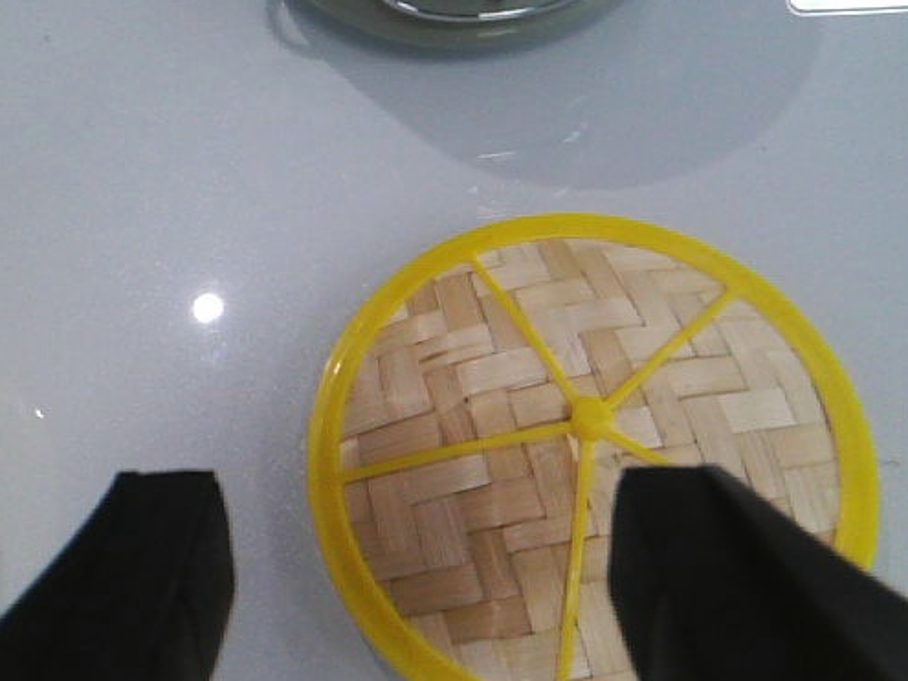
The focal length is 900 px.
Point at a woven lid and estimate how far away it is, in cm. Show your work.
Position in the image: (547, 353)
Edges: (374, 644), (776, 293)
Apparent size = sqrt((776 - 374)^2 + (644 - 293)^2) = 534 px
Real size: about 21.9 cm
Distance from the camera = focal length * real size / apparent size = 900 * 21.9 / 534 = 36.9 cm
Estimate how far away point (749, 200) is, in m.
0.43
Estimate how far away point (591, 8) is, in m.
0.45
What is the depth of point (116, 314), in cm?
42.3
